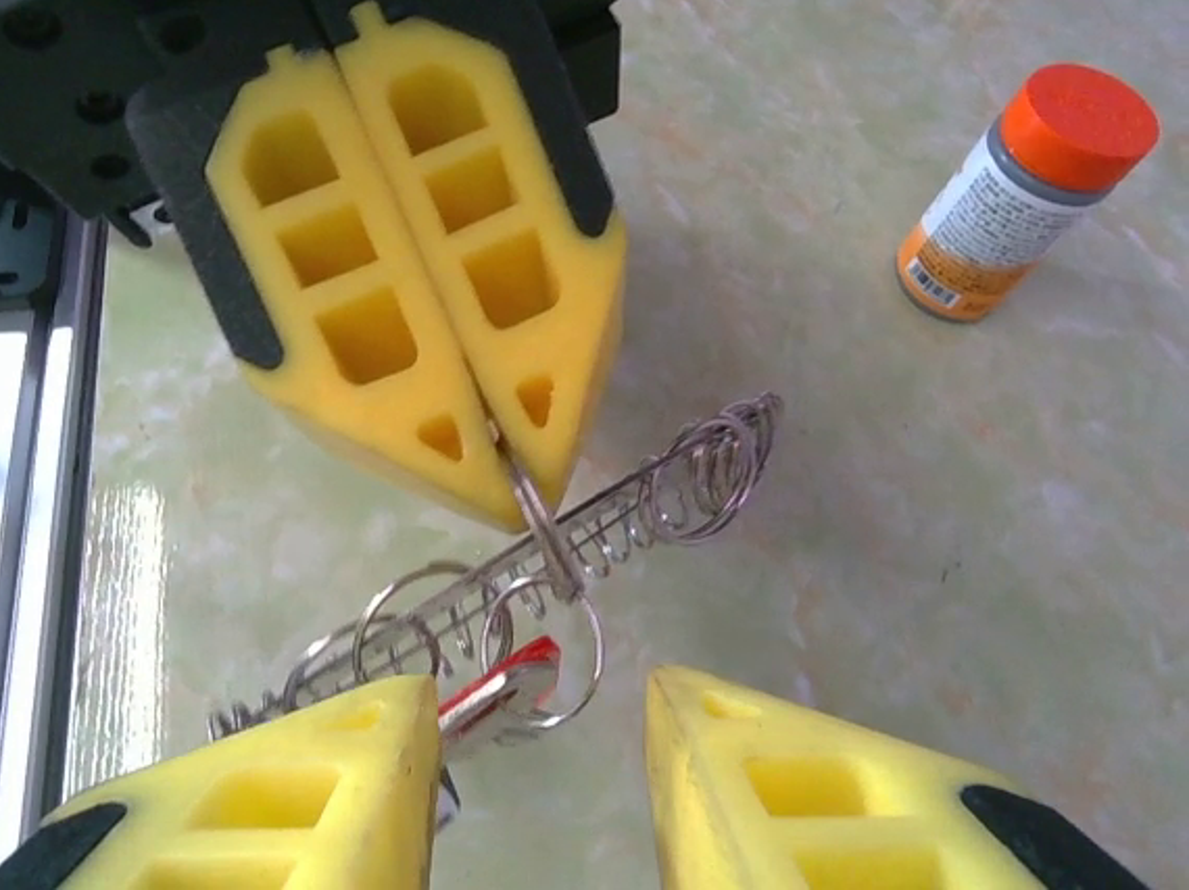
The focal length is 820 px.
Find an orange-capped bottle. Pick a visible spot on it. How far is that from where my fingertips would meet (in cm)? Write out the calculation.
Where the fingertips would meet: at (542, 709), depth ≈ 9.3 cm
Orange-capped bottle: at (1075, 130), depth ≈ 29.8 cm
Ahead = object depth - fingertip depth = 29.8 - 9.3 = 20.5 cm
Right of the fingertips ≈ 20.2 cm
Down from the fingertips ≈ -13.3 cm
Straight-line distance = sqrt(ahead^2 + right^2 + down^2) = sqrt(20.5^2 + 20.2^2 + (-13.3)^2) = 31.7 cm
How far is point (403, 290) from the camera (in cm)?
9.8
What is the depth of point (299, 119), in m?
0.099
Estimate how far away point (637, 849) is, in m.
0.269
